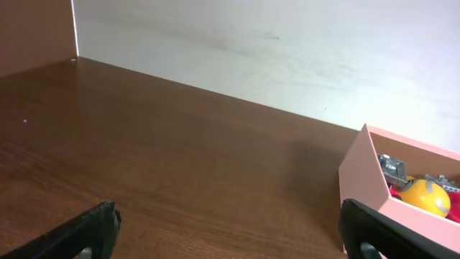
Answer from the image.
end effector to the yellow ball @ (422, 193) axial: 17 centimeters
the yellow ball @ (422, 193) horizontal side vs hand: right
